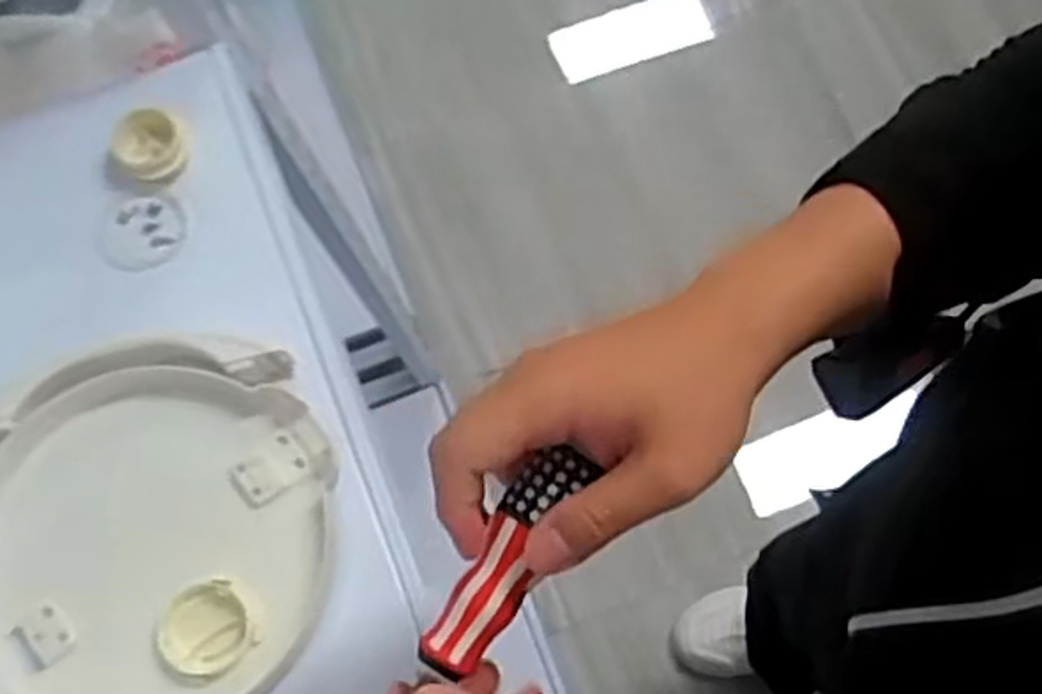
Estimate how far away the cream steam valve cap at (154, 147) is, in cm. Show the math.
Opposite edges: (107, 149), (191, 148)
Physical size ≈ 5.3 cm
Apparent size = sqrt((191 - 107)^2 + (149 - 148)^2) = 84 px
Focal length ≈ 1090 px
Distance = focal length * physical size / apparent size = 1090 * 5.3 / 84 = 68.8 cm
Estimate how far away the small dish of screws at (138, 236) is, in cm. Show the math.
Opposite edges: (100, 231), (187, 231)
Physical size ≈ 5.5 cm
Apparent size = 187 - 100 = 87 px
Distance = focal length * physical size / apparent size = 1090 * 5.5 / 87 = 68.9 cm
